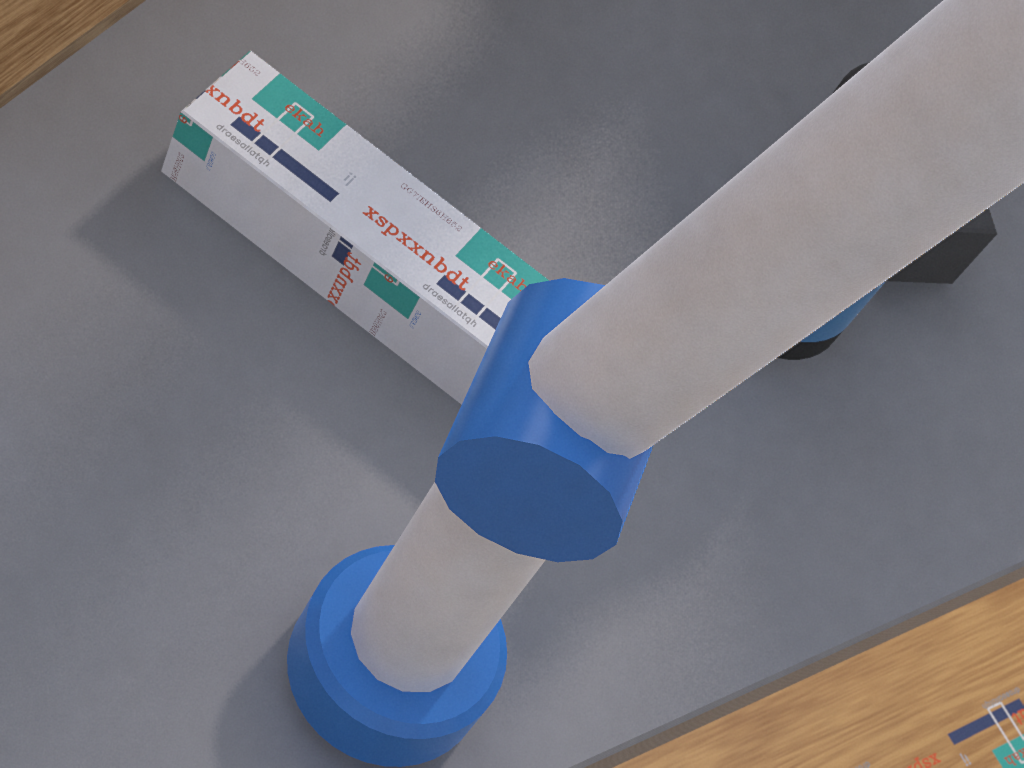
<question>Between the spot at (257, 66) and the spot at (592, 465), what's closest to the camera? Answer in a sentence.</question>
<answer>Of the spot at (592, 465) and the spot at (257, 66), the one nearer the lens is the spot at (592, 465).</answer>
<question>Between the spot at (912, 21) and the box at (347, 220), what's closest to the camera? Answer in a sentence.</question>
<answer>Of the box at (347, 220) and the spot at (912, 21), the one nearer the lens is the box at (347, 220).</answer>
<question>Between the spot at (322, 763) and the spot at (910, 533), what's closest to the camera? Answer in a sentence.</question>
<answer>Of the spot at (910, 533) and the spot at (322, 763), the one nearer the lens is the spot at (322, 763).</answer>
<question>I'd like the distance from the camera to the spot at (852, 409). Answer in m. A rough figure will do. Answer in a sentence.</question>
<answer>The z-distance from the camera to the spot at (852, 409) is 0.92 m.</answer>
